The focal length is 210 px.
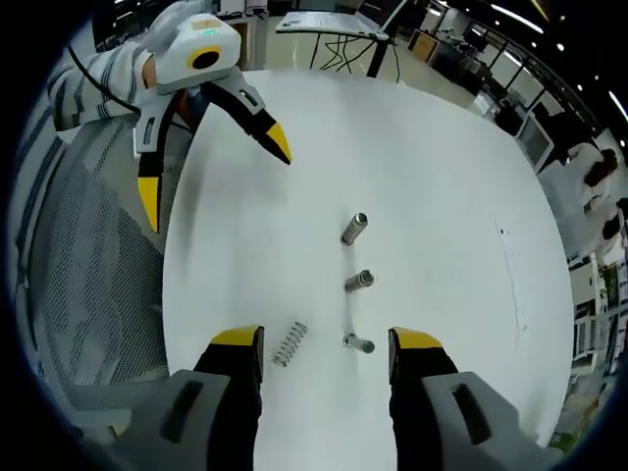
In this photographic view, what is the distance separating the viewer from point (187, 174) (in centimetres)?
25.5

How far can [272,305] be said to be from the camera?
8.39 inches

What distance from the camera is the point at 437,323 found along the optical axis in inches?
9.11

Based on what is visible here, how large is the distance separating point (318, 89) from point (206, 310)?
46.7 cm

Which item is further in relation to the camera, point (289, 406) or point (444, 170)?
point (444, 170)

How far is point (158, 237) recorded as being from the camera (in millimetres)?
237

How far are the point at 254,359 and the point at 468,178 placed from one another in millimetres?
477

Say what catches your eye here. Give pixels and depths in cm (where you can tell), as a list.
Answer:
- bare pin (359,343): 16.8 cm
- loose spring (289,343): 20.0 cm
- mesh chair (88,294)

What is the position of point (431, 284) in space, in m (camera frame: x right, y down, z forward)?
(0.148, 0.060, 0.251)

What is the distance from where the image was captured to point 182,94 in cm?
13.0

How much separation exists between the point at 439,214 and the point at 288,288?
25.4 cm

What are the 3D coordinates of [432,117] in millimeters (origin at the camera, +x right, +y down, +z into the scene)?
(288, -322, 420)

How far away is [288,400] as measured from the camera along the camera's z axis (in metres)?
0.175

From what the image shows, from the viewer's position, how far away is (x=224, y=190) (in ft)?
0.831

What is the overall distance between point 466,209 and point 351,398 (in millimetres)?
357

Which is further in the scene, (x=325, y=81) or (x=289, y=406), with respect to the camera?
(x=325, y=81)

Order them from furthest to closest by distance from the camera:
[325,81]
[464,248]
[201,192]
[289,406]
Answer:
[325,81]
[464,248]
[201,192]
[289,406]

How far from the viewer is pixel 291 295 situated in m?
0.221
